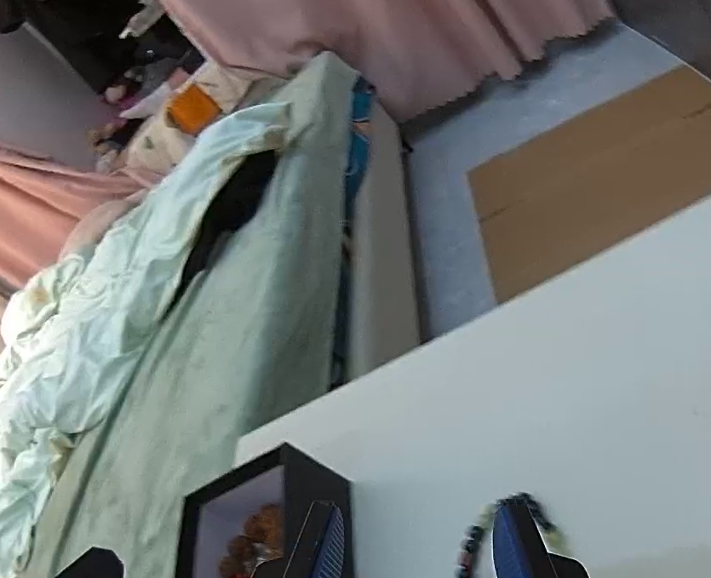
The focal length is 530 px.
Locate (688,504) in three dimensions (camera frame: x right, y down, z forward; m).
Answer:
(0.138, 0.085, 0.172)

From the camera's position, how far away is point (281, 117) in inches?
34.95

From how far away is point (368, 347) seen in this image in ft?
2.38

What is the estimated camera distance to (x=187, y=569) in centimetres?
28.8

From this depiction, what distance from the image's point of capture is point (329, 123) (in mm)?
1090

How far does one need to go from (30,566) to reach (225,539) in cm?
64.3

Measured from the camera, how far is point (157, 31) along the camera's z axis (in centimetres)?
256.3

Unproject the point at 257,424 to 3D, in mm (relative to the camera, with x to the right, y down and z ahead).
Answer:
(-93, 124, 476)

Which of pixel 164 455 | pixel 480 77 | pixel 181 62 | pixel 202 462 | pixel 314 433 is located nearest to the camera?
pixel 314 433

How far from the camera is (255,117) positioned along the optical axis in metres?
0.88

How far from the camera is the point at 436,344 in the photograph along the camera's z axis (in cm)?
34.3

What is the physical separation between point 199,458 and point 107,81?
211.6cm

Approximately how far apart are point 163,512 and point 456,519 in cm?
33.2

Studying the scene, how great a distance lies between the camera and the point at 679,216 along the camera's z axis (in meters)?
0.27

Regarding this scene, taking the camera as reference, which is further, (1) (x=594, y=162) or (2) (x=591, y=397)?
(1) (x=594, y=162)

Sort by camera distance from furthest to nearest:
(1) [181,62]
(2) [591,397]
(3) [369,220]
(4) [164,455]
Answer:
(1) [181,62]
(3) [369,220]
(4) [164,455]
(2) [591,397]

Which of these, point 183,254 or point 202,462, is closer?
point 202,462

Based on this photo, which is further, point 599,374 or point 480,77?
point 480,77

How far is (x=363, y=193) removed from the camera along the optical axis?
1047 mm

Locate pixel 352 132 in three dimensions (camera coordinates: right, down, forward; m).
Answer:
(-0.014, -0.363, 1.178)

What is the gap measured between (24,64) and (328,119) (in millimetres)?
1958

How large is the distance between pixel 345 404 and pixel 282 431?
6.7cm

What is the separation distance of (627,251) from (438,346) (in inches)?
5.35
